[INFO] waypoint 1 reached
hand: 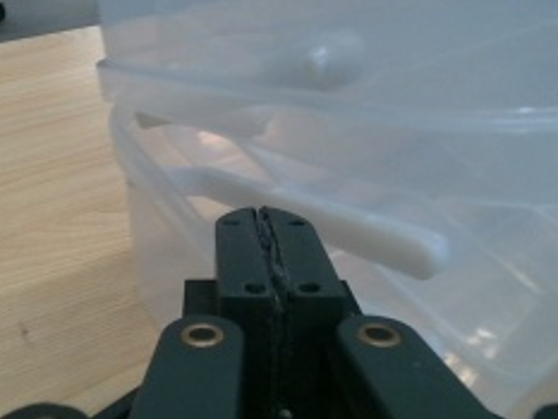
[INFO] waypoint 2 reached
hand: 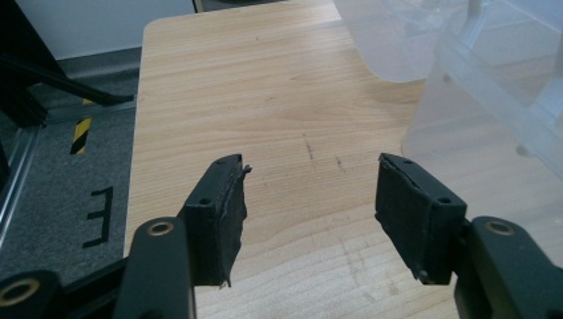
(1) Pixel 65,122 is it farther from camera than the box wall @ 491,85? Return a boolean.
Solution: True
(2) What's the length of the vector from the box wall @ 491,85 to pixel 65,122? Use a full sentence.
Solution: Pixel 65,122 lies at a distance from the box wall @ 491,85 of about 135.6cm.
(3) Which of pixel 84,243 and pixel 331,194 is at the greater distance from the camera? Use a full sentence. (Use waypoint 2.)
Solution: In terms of distance to the camera, between pixel 84,243 and pixel 331,194 the larger belongs to pixel 84,243.
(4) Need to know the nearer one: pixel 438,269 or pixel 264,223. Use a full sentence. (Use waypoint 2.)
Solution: In the depth comparison of pixel 438,269 and pixel 264,223, the closer one is pixel 438,269.
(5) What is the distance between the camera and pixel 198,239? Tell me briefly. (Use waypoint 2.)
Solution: The distance between the lens and pixel 198,239 is 7.3cm.
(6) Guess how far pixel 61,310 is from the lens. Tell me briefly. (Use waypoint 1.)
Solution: Pixel 61,310 sits 24.5cm from the camera.
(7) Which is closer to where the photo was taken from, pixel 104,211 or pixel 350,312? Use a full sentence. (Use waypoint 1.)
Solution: Of pixel 104,211 and pixel 350,312, the one in front from the camera's view is pixel 350,312.
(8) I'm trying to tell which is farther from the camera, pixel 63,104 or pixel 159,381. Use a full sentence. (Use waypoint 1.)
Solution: Of the pair pixel 63,104 and pixel 159,381, the one farther out is pixel 63,104.
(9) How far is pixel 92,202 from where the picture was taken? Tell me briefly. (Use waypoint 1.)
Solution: The camera depth at pixel 92,202 is 30.3cm.
